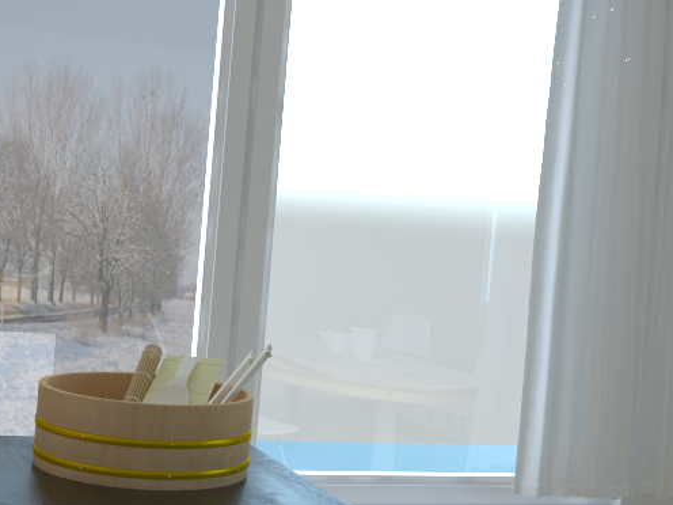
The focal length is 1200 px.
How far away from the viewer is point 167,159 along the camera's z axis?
3475 millimetres

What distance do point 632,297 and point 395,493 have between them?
3.18 feet

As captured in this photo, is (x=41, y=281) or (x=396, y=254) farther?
(x=396, y=254)

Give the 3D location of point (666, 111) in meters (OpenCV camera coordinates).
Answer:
(1.06, -0.45, 3.94)

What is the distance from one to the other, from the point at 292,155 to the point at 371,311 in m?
0.55

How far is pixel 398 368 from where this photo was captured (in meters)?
3.80

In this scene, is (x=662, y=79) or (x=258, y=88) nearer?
(x=258, y=88)

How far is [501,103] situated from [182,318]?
125cm

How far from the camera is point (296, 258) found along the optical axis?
365 cm

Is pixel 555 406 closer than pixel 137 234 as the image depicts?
No

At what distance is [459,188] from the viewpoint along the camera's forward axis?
3.85 meters

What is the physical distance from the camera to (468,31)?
3837 millimetres

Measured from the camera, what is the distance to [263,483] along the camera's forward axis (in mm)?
2033

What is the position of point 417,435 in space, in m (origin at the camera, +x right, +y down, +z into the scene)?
(0.25, 0.58, 3.84)

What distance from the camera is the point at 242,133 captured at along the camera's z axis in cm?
352

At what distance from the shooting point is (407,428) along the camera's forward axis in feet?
12.5

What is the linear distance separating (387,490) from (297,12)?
58.9 inches

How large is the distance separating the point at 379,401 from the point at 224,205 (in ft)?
2.63

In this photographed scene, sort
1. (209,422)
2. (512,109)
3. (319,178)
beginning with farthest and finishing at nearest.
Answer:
(512,109) → (319,178) → (209,422)

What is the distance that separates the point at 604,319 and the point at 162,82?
1567mm

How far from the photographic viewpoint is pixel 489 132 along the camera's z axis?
3.88 metres

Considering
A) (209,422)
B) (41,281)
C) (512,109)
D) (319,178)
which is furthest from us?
(512,109)

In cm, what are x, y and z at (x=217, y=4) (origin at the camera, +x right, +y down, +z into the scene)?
(-35, -73, 351)
